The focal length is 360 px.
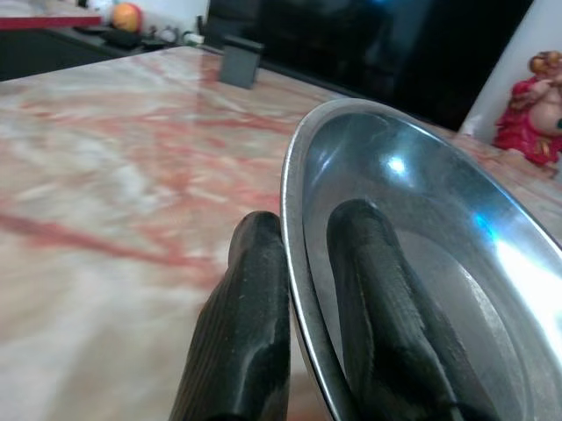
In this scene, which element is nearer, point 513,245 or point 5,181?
point 513,245

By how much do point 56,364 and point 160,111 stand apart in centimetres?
34.4

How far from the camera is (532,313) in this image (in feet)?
0.58

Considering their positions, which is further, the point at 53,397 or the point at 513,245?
the point at 513,245

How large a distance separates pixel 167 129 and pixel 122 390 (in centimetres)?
30.6

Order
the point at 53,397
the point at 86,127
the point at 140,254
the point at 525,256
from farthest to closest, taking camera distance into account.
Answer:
the point at 86,127
the point at 140,254
the point at 525,256
the point at 53,397

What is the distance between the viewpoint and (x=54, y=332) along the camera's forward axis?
0.567 feet

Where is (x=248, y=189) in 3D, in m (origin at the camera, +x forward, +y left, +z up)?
(0.339, 0.035, 0.021)

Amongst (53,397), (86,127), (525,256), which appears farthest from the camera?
(86,127)

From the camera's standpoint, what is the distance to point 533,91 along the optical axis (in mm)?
1171

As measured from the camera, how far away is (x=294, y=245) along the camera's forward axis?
8.3 cm

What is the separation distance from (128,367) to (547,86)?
1.45m

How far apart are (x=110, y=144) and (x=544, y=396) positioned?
363mm

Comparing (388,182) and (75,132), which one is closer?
(388,182)

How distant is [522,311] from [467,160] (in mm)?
82

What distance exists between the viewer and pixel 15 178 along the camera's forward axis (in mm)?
261

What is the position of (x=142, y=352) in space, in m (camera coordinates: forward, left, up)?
(0.177, 0.071, -0.070)

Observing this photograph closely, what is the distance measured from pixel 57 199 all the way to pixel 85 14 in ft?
2.58

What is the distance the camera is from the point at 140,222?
0.847 ft

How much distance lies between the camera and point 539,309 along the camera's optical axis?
0.585 feet

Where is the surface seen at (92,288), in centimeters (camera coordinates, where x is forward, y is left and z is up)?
(20.0, 10.9, -4.3)

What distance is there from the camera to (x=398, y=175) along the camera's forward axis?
0.19m

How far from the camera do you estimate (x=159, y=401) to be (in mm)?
161
